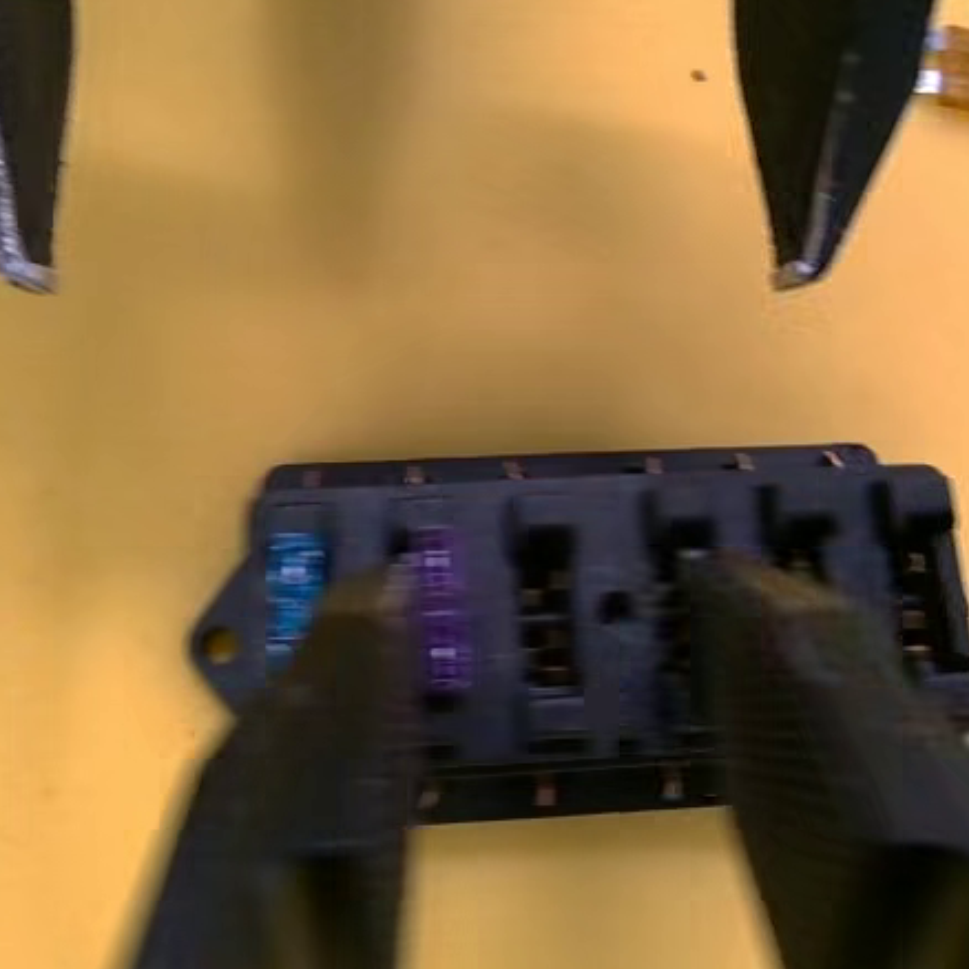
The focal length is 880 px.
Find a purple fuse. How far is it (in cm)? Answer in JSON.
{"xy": [441, 589], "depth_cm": 10.3}
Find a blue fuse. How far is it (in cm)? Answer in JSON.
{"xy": [293, 554], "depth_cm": 10.2}
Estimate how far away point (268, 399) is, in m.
0.127
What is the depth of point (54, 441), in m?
0.119
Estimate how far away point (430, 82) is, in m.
0.143
